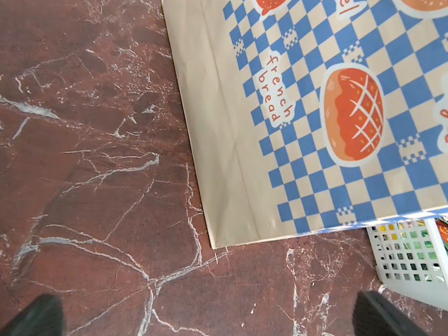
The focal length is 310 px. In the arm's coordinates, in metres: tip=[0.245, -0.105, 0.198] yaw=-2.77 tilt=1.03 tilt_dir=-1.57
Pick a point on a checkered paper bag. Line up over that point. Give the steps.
Checkered paper bag: at (387, 47)
Where the gripper would land: (85, 297)
Gap right in the image ≈ 0.091 m
Gap up in the image ≈ 0.110 m
Image right, in the arm's axes = (cos(yaw), sin(yaw)) = (cos(-2.77), sin(-2.77)) = (-0.932, -0.363)
Image up, in the arm's axes = (-sin(yaw), cos(yaw)) = (0.363, -0.932)
Move = gap right * image right + gap up * image up = 0.091 * (-0.932, -0.363) + 0.110 * (0.363, -0.932) = (-0.045, -0.136) m
New position = tip + move = (0.245, -0.105) + (-0.045, -0.136) = (0.200, -0.241) m
Distance to move = sqrt((-0.045)^2 + (-0.136)^2) = 0.143 m
Lined up to begin with (within 0.02 m)? 0.143 >= 0.02, so no
